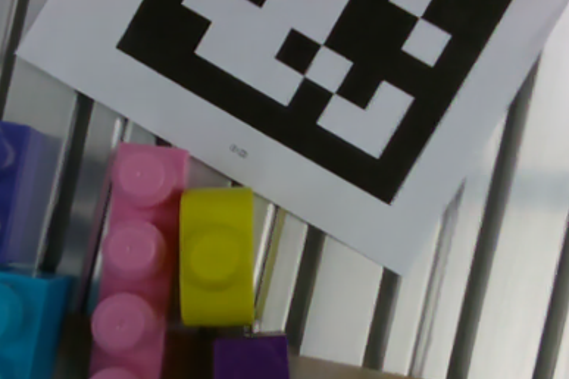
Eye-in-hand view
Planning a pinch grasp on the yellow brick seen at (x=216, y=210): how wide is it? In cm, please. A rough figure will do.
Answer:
Approximately 3 centimetres
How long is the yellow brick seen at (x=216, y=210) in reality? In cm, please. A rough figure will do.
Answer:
Approximately 6 centimetres
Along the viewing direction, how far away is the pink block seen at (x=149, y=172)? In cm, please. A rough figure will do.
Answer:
Approximately 28 centimetres
